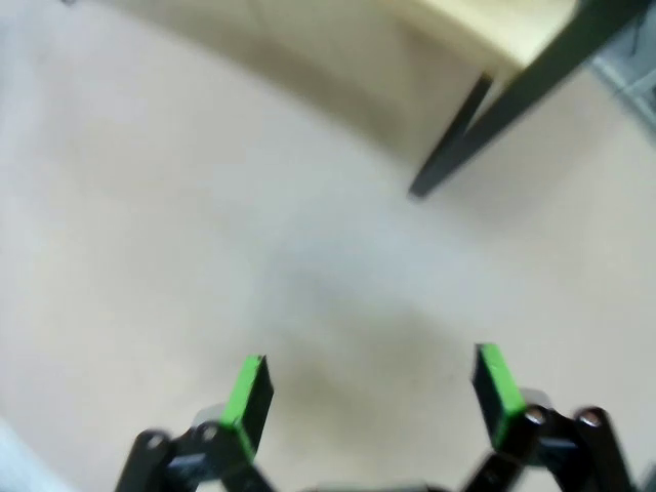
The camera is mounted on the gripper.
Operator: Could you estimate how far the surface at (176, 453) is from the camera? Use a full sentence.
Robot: Measured from the camera, the surface at (176, 453) is 0.083 m away.
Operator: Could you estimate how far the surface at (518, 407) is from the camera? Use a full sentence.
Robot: Measured from the camera, the surface at (518, 407) is 0.088 m away.
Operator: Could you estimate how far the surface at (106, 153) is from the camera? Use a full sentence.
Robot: Measured from the camera, the surface at (106, 153) is 0.238 m away.
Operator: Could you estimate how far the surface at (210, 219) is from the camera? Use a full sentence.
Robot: Measured from the camera, the surface at (210, 219) is 0.234 m away.
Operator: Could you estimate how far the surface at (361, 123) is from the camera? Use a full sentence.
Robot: Measured from the camera, the surface at (361, 123) is 0.236 m away.
